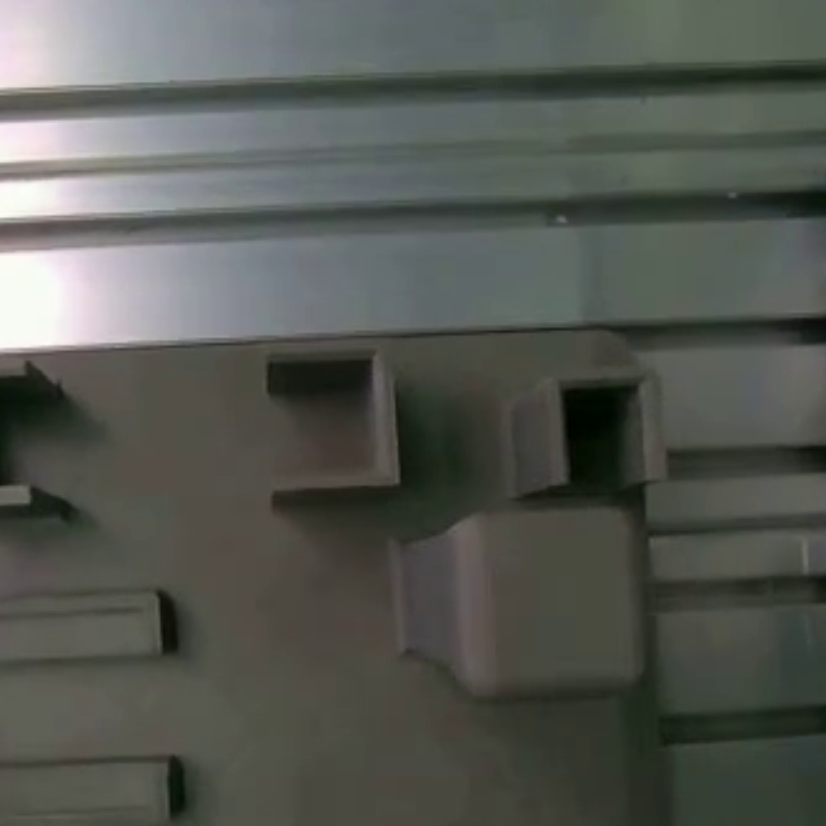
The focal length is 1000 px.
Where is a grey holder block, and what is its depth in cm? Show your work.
Position in the image: (521, 599)
Edge pixels: (516, 511), (524, 696)
Size in the image = sqrt((524 - 516)^2 + (696 - 511)^2) = 185 px
True size ≈ 2.8 cm
Depth = focal length * true size / size in the image = 1000 * 2.8 / 185 = 15.1 cm
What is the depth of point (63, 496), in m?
0.288
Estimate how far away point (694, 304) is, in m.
0.300
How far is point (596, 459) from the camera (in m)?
0.283
